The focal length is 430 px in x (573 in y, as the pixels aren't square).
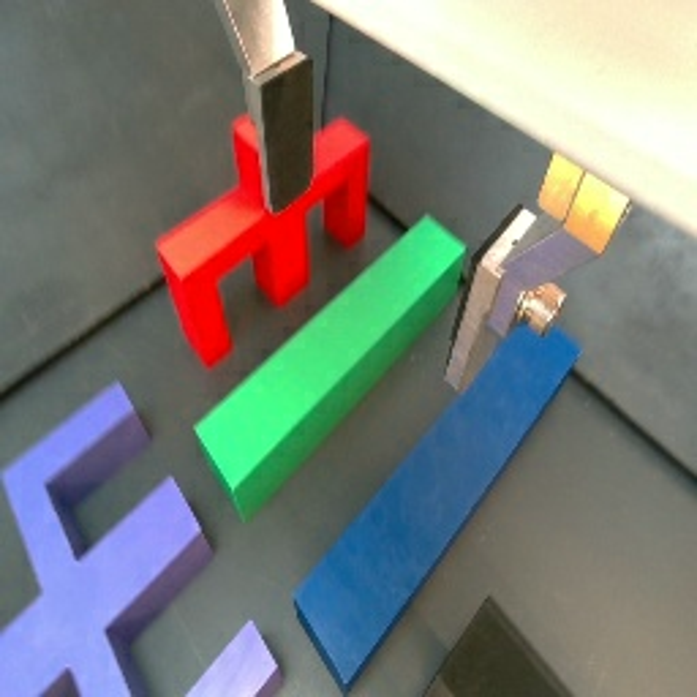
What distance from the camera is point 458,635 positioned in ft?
0.72

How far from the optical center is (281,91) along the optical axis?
15.9cm

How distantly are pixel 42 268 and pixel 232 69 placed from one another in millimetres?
186

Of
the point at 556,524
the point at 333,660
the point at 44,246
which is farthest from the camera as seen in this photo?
the point at 44,246

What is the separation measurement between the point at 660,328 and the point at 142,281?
35.5 centimetres

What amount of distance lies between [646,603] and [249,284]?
11.67 inches

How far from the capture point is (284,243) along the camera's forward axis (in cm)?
29.5

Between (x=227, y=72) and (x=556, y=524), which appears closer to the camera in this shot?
(x=556, y=524)

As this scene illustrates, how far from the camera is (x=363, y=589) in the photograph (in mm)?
196

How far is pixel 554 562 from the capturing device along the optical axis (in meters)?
0.24

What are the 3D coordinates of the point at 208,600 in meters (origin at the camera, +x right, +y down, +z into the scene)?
(-0.071, 0.100, 0.228)

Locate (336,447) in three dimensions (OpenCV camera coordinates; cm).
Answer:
(-0.3, 4.6, 27.0)

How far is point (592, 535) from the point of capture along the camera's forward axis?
245 millimetres

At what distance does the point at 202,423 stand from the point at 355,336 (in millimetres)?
97

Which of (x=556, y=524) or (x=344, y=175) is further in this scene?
(x=344, y=175)

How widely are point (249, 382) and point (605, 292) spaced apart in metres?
0.23

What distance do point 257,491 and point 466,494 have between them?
0.11 metres

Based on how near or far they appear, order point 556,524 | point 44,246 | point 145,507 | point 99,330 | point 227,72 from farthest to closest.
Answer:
1. point 227,72
2. point 99,330
3. point 44,246
4. point 556,524
5. point 145,507

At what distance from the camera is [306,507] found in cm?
25.2

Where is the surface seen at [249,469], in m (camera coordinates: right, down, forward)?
(-0.048, 0.046, 0.223)

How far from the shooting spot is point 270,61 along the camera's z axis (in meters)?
0.16

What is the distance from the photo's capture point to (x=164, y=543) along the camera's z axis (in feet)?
0.69

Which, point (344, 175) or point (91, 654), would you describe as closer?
point (91, 654)
